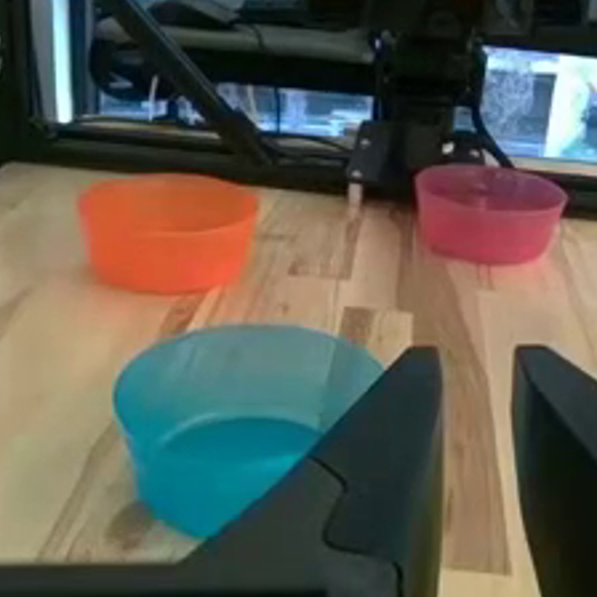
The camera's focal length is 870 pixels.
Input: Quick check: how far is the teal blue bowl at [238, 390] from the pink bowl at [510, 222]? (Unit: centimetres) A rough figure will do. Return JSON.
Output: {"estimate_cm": 29}
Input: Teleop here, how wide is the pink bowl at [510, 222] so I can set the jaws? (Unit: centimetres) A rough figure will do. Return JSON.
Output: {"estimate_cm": 11}
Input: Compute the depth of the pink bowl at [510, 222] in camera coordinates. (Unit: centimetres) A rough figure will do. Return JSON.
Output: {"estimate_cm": 64}
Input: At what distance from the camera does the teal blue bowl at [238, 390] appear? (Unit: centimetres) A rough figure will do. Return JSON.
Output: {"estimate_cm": 41}
